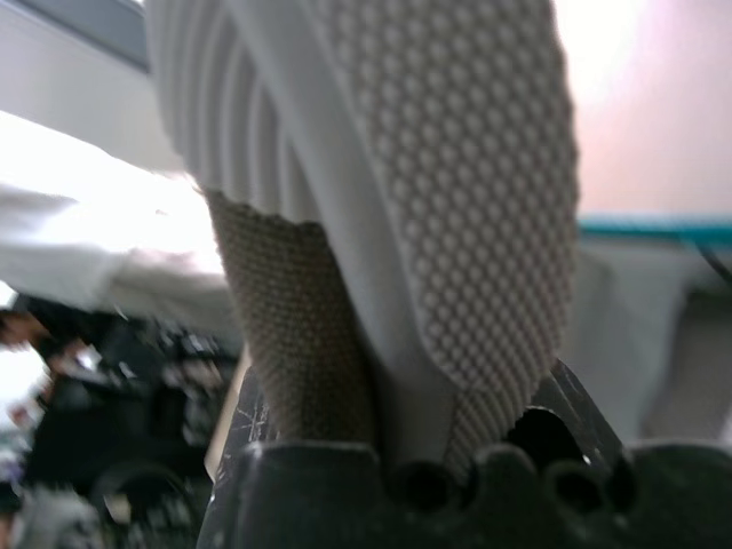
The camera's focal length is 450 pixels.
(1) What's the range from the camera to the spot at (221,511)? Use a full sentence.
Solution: The scene depth at the spot at (221,511) is 64 mm.
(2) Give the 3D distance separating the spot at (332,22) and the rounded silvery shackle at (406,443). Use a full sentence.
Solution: I can't find the rounded silvery shackle in this picture.
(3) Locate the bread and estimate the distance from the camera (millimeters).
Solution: I don't see any bread in this image.
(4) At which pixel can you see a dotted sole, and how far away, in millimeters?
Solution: (456,172), 60 mm
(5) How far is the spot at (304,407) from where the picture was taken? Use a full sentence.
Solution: The scene depth at the spot at (304,407) is 69 mm.
